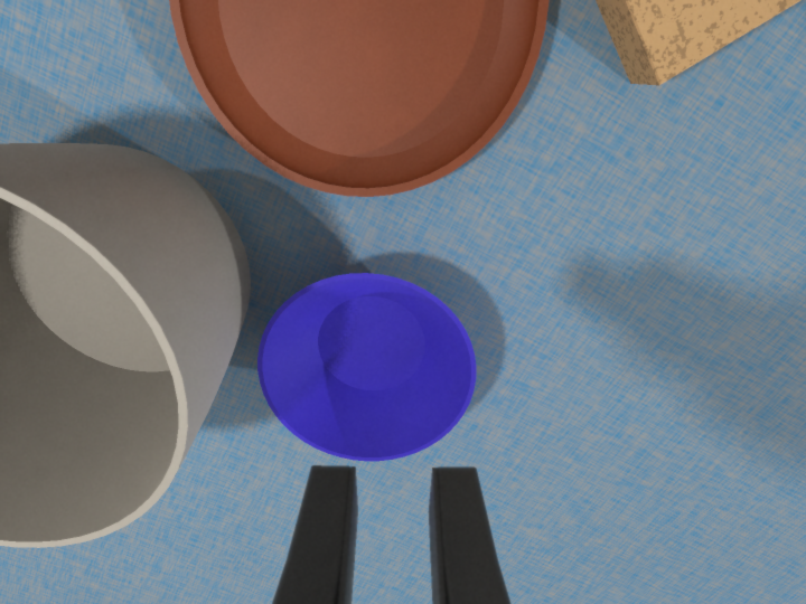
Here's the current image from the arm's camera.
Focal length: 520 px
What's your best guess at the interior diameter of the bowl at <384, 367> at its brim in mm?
119 millimeters
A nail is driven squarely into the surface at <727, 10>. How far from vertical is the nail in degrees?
0°
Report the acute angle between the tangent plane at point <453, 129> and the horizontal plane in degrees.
27°
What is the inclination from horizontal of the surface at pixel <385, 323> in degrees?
0°
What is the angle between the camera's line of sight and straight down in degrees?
24°
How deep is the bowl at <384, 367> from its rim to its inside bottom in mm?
35 millimeters
